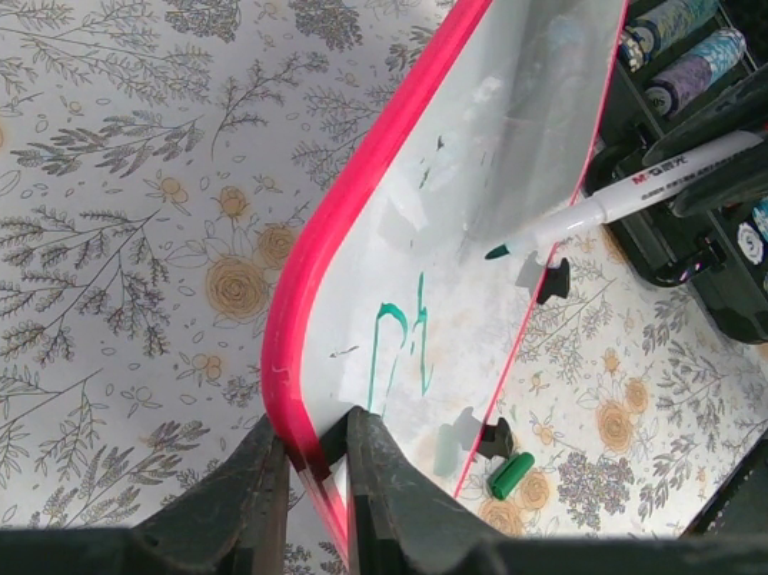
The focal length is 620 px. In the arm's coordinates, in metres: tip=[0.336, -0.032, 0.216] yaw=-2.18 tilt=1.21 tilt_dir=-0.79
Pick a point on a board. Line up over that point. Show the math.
Board: at (399, 313)
Spot straight below the gripper: (161, 485)
Error right in the picture ≈ 0.017 m
Error up in the picture ≈ 0.029 m
Picture right, in the arm's axes = (cos(yaw), sin(yaw)) = (cos(-2.18), sin(-2.18)) = (-0.572, -0.820)
Picture up, in the arm's axes = (-sin(yaw), cos(yaw)) = (0.820, -0.572)
Move = error right × picture right + error up × picture up = 0.017 × (-0.572, -0.820) + 0.029 × (0.820, -0.572) = (0.014, -0.031) m
Goal = tip + move = (0.336, -0.032) + (0.014, -0.031) = (0.350, -0.063) m
Distance to move = √(0.014² + (-0.031)²) = 0.034 m
Lined up before the move (within 0.02 m)? 0.034 ≥ 0.02, so no
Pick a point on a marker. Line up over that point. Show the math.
Marker: at (644, 189)
Spot straight below the gripper: (161, 485)
Error right in the picture ≈ 0.084 m
Error up in the picture ≈ 0.070 m
Picture right, in the arm's axes = (cos(yaw), sin(yaw)) = (cos(-2.18), sin(-2.18)) = (-0.572, -0.820)
Picture up, in the arm's axes = (-sin(yaw), cos(yaw)) = (0.820, -0.572)
Move = error right × picture right + error up × picture up = 0.084 × (-0.572, -0.820) + 0.070 × (0.820, -0.572) = (0.009, -0.109) m
Goal = tip + move = (0.336, -0.032) + (0.009, -0.109) = (0.345, -0.141) m
Distance to move = √(0.009² + (-0.109)²) = 0.109 m
Lined up before the move (within 0.02 m)? 0.109 ≥ 0.02, so no
